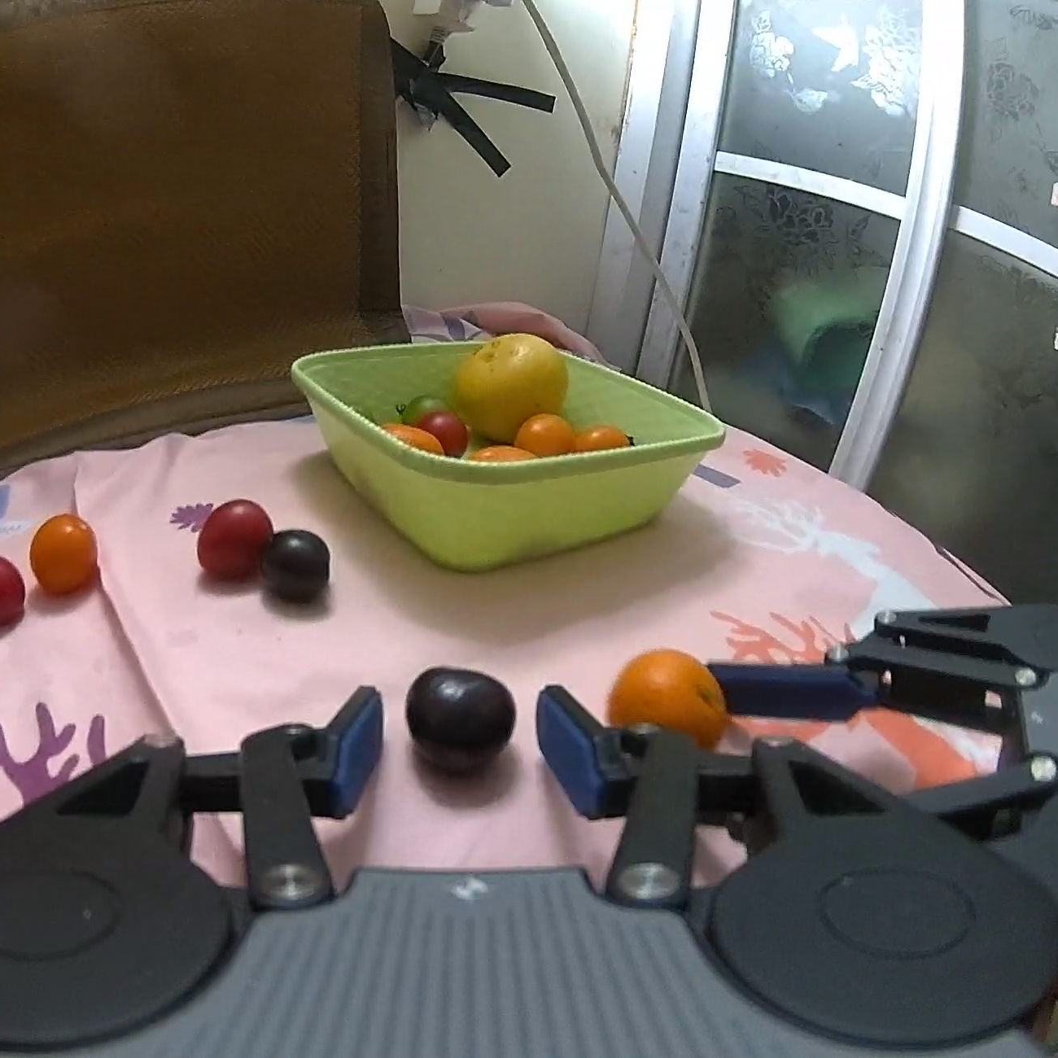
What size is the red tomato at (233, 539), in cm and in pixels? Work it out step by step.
Real size ≈ 3.0 cm
Edges: (219, 577), (249, 500)
Size in the image = √((249 - 219)² + (577 - 500)²) = 83 px
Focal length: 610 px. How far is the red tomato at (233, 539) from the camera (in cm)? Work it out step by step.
Depth = focal length × real size / size in the image = 610 × 3.0 / 83 = 22.0 cm
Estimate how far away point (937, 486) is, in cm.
39.5
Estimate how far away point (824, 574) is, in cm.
26.4
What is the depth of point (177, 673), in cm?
16.7
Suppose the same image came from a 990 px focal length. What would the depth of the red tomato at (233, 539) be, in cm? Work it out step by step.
Depth = focal length × real size / size in the image = 990 × 3.0 / 83 = 35.8 cm
